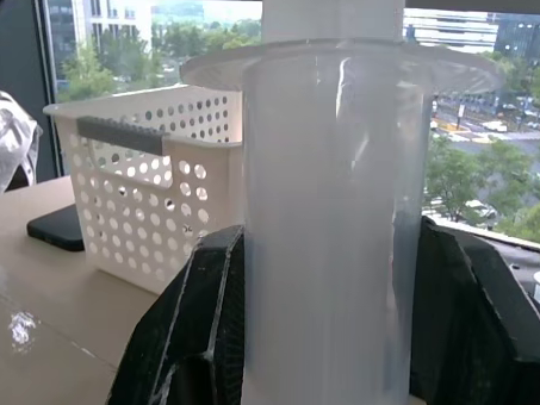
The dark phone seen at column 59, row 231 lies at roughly 450 mm from the camera.
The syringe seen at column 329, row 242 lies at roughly 81 mm from the camera.
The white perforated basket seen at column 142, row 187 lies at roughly 313 mm from the camera.
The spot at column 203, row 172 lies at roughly 275 mm from the camera.
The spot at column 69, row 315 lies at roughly 348 mm from the camera.
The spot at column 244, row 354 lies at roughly 91 mm from the camera.
